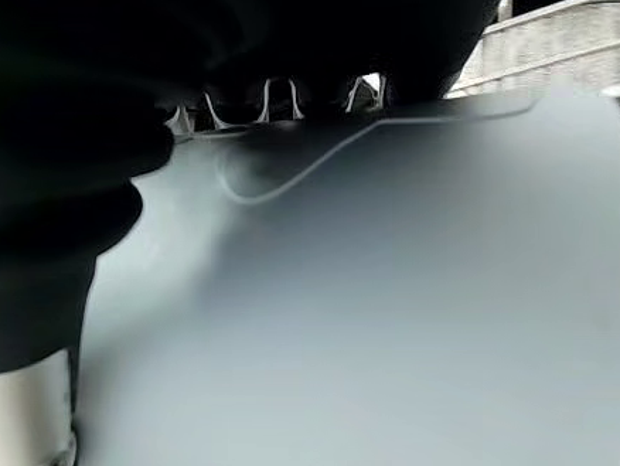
Tell me how far into the scene point (24, 384) sits, measured from the camera. Round it.
Answer: Somewhere near 3 inches.
What's the distance to point (438, 233) from the camera position? Round it.
Answer: Maybe 3 inches.
Give me the range from the camera to point (234, 364). Round it.
Answer: Approximately 3 inches.
does the camera sit more than 6 inches from point (299, 329)
Yes or no?
Answer: no
Give the depth of point (443, 230) relative to the camera. Round it.
Answer: Point (443, 230) sits about 4 inches away.
If you stretched a string from point (443, 230) straight to point (234, 364), how long would it be? Round it.
Answer: I'd say 2 inches.
How distant is point (438, 233) from point (24, 384)? Round it.
Answer: They're about 3 inches apart.
